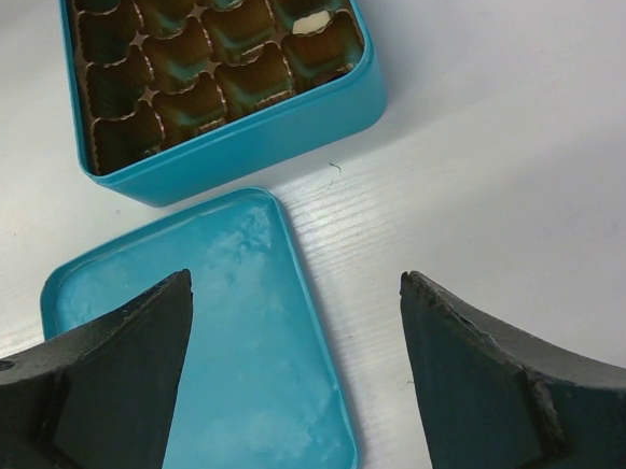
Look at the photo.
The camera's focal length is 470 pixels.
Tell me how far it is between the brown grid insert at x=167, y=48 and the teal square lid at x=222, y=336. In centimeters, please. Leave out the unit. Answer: 18.6
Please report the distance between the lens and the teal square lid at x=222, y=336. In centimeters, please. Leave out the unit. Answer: 28.4
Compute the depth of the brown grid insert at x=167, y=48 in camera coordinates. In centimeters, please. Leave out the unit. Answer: 29.5
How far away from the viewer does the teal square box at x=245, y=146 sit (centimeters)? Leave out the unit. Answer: 26.8
